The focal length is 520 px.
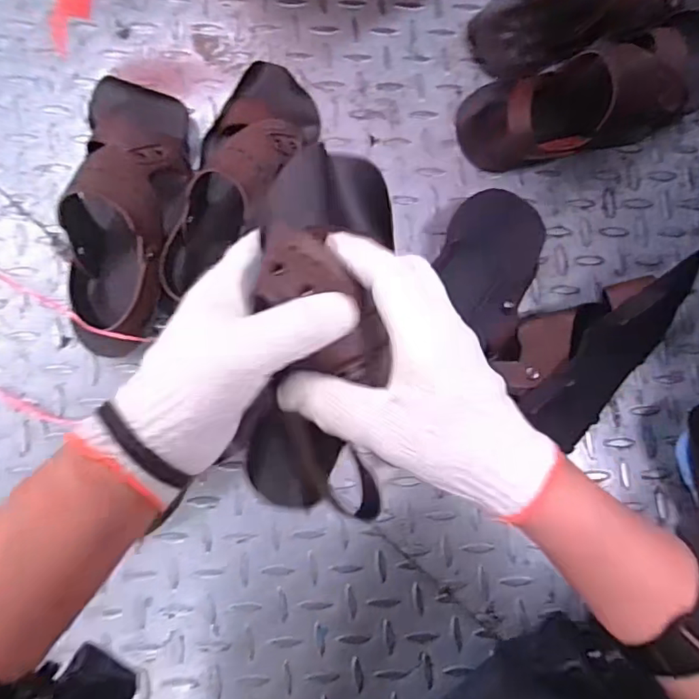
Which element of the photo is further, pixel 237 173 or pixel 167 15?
pixel 167 15

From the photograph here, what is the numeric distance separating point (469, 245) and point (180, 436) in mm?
332

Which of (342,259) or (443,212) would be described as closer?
(342,259)

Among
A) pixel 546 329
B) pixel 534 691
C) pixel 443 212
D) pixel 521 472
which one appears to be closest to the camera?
pixel 521 472

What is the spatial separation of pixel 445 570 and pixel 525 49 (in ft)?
1.760

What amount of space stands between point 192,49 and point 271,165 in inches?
7.07

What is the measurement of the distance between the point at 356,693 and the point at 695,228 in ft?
1.859

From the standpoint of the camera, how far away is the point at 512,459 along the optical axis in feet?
0.794

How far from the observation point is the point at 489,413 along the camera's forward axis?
250 millimetres

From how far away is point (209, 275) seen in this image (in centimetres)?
26.6

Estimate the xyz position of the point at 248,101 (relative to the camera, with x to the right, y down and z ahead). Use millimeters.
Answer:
(-98, -249, 524)

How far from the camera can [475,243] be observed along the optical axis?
18.65 inches

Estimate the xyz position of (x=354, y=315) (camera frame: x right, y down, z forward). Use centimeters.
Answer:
(0.4, -1.7, 25.2)

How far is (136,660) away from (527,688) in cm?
33.4

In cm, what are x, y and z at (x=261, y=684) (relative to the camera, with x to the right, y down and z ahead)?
(-7.6, 29.8, 48.2)

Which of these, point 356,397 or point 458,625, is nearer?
point 356,397

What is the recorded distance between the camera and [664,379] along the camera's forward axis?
1.658 feet

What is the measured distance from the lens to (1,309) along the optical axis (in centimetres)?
52.4

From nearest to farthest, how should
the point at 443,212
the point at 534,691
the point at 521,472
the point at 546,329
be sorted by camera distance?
the point at 521,472, the point at 534,691, the point at 546,329, the point at 443,212

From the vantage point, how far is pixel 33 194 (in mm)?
542

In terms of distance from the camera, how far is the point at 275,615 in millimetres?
487

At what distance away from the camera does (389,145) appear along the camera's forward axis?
533 mm

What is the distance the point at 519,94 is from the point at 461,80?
0.334 ft
